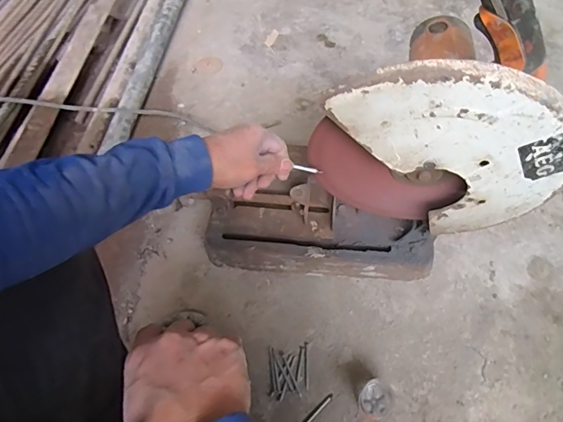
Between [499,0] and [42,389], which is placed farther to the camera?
[42,389]

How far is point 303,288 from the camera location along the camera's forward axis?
842mm

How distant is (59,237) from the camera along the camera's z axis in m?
0.381

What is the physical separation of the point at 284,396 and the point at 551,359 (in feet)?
1.615

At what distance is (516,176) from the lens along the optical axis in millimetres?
460

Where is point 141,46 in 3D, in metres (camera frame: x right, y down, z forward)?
(-0.362, -0.444, 1.131)

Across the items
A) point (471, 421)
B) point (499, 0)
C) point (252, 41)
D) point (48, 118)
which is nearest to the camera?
point (499, 0)

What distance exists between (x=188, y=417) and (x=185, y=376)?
29 millimetres

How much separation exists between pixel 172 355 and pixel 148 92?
3.003ft

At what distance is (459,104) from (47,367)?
0.469m

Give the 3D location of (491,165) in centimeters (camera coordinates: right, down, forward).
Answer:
(24.7, -5.3, 44.2)

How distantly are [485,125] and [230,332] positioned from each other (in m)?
0.610

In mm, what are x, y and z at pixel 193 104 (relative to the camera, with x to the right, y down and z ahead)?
(-218, -281, 1097)

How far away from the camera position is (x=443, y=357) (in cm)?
75.0

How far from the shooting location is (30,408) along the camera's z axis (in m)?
0.431

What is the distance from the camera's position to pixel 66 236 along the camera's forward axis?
15.16 inches

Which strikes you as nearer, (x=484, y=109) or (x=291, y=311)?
(x=484, y=109)

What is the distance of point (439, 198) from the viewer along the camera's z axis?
57.7cm

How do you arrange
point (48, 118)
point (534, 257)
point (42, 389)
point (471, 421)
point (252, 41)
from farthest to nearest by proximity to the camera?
point (252, 41) → point (48, 118) → point (534, 257) → point (471, 421) → point (42, 389)

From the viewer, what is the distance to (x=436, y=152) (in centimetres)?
43.6

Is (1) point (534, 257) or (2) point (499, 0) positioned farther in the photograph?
(1) point (534, 257)

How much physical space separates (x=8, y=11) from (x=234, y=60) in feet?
2.032

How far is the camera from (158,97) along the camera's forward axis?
1.119 meters
